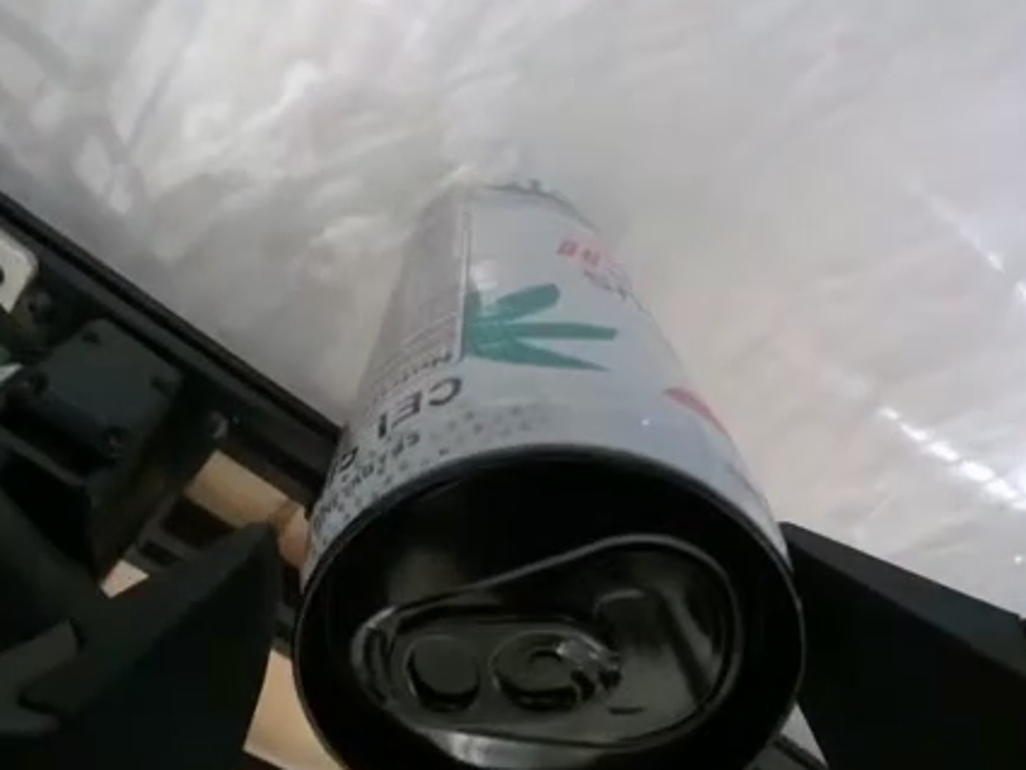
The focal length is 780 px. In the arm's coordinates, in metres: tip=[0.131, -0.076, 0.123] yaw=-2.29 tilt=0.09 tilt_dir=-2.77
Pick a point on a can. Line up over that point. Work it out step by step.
Can: at (549, 631)
Where the gripper would land: (518, 559)
Offset right in the image ≈ 0.001 m
Offset up in the image ≈ 0.000 m
Image right, in the arm's axes = (cos(yaw), sin(yaw)) = (cos(-2.29), sin(-2.29)) = (-0.659, -0.752)
Image up, in the arm's axes = (-sin(yaw), cos(yaw)) = (0.752, -0.659)
Move = offset right * image right + offset up * image up = 0.001 * (-0.659, -0.752) + 0.000 * (0.752, -0.659) = (-0.001, -0.001) m
Goal = tip + move = (0.131, -0.076) + (-0.001, -0.001) = (0.130, -0.077) m
Distance to move = sqrt((-0.001)^2 + (-0.001)^2) = 0.001 m
Lined up already (within 0.02 m)? 0.001 < 0.02, so yes
